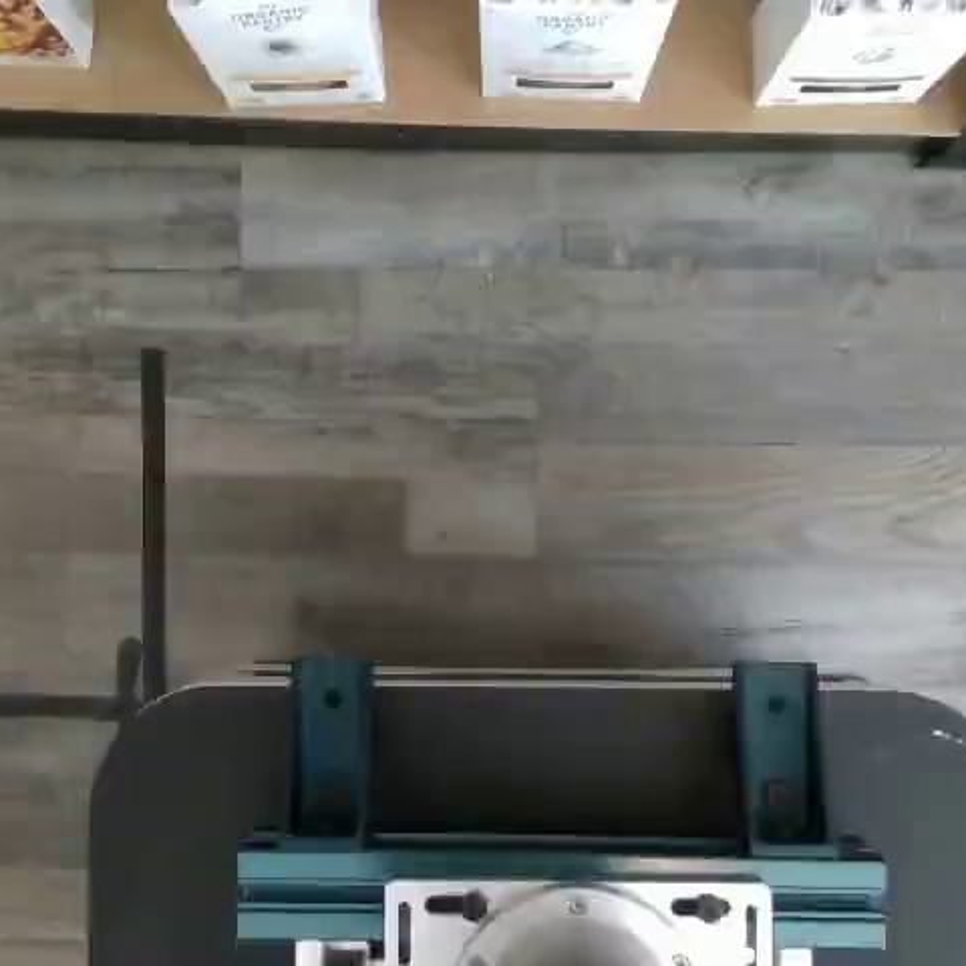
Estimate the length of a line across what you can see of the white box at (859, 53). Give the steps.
Real span ≈ 14.8 cm
Edge pixels: (753, 53), (964, 53)
Apparent span = 964 - 753 = 211 px
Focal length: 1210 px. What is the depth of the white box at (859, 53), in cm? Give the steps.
Distance from the camera = focal length × real span / apparent span = 1210 × 14.8 / 211 = 84.9 cm
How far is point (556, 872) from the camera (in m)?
0.599
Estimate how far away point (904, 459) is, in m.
0.986
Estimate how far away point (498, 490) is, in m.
0.990
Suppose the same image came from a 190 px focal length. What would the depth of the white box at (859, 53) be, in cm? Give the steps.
Distance from the camera = focal length × real span / apparent span = 190 × 14.8 / 211 = 13.3 cm
